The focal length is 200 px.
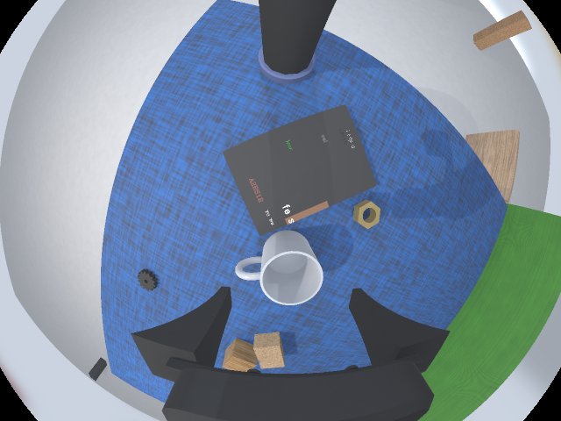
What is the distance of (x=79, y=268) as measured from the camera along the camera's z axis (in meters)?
1.084

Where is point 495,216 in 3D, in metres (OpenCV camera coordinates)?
(0.621, 0.016, 0.335)

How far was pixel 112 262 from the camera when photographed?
0.309 m

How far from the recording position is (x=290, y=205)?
11.20 inches

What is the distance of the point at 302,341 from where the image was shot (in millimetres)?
356

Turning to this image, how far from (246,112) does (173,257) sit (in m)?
0.270

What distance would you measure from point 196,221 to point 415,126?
0.419m

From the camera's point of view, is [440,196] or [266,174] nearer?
[266,174]

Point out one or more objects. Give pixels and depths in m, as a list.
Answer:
- mug [286,270]: 0.319 m
- gear [147,280]: 0.305 m
- box [269,350]: 0.309 m
- nut [372,217]: 0.303 m
- book [300,168]: 0.276 m
- cube [239,356]: 0.304 m

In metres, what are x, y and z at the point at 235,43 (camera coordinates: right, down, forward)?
(-0.077, -0.283, 0.250)

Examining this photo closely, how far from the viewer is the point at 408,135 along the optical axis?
290mm

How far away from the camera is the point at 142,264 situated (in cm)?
31.2

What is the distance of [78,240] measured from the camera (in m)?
1.041

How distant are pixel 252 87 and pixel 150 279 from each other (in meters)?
0.380

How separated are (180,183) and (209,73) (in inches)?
7.45

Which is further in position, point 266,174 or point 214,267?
point 214,267

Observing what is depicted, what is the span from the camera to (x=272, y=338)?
0.329 metres
